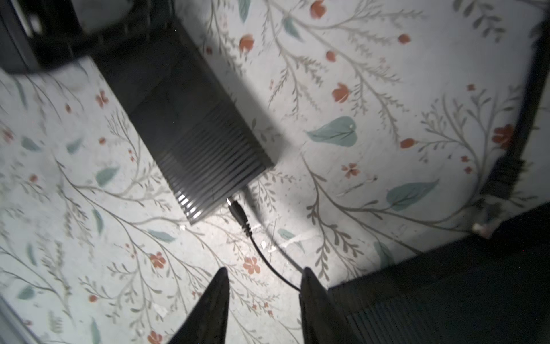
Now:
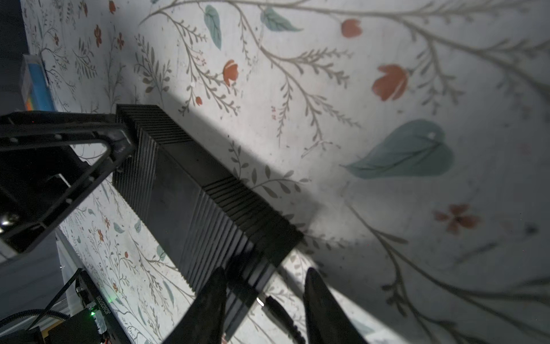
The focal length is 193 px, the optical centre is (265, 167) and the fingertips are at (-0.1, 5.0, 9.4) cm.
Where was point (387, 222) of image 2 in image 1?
[319, 169]
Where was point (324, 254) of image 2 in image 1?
[278, 186]
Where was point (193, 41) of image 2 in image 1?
[220, 4]
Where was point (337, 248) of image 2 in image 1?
[287, 182]
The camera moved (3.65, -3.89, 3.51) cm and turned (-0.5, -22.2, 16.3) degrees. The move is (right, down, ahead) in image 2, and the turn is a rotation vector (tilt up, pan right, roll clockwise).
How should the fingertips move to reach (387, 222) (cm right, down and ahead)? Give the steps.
In image 1: (319, 169)
Lens distortion: small
Without the rotation = (319, 169) rotated by (0.5, 22.2, -16.3) degrees = (411, 137)
Shift in y = 137 - 222 = -85 px
Pixels from centre = 137 - 167 = -30 px
Depth = (focal length × move down - pixels from centre × move ahead) / shift = (193 × (-3.89) - (-30) × 3.51) / (-85) = (-750.77 - (-105.3)) / (-85) = -645.47 / (-85) = 7.6 cm
Right of the camera ≈ 4.8 cm
Down from the camera ≈ 2.0 cm
Offset = (right, down, depth) - fingertips = (4.8, 2.0, 7.6) - (-0.1, 5.0, 9.4) = (4.9, -3.0, -1.8) cm
Would closing now pinch that exact spot? no
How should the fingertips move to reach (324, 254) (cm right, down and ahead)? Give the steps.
In image 1: (278, 186)
Lens distortion: small
Without the rotation = (278, 186) rotated by (0.5, 22.2, -16.3) degrees = (364, 170)
Shift in y = 170 - 254 = -84 px
Pixels from centre = 170 - 167 = 3 px
Depth = (focal length × move down - pixels from centre × move ahead) / shift = (193 × (-3.89) - 3 × 3.51) / (-84) = (-750.77 - 10.53) / (-84) = -761.3 / (-84) = 9.1 cm
Right of the camera ≈ 2.8 cm
Down from the camera ≈ 3.8 cm
Offset = (right, down, depth) - fingertips = (2.8, 3.8, 9.1) - (-0.1, 5.0, 9.4) = (2.9, -1.2, -0.3) cm
Would closing now pinch that exact spot? maybe
